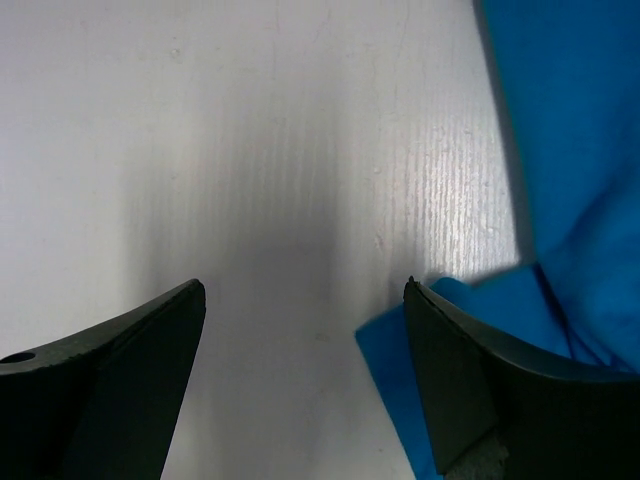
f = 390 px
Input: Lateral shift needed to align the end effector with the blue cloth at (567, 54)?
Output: 9.9 centimeters to the right
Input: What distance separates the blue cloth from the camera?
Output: 14.6 centimeters
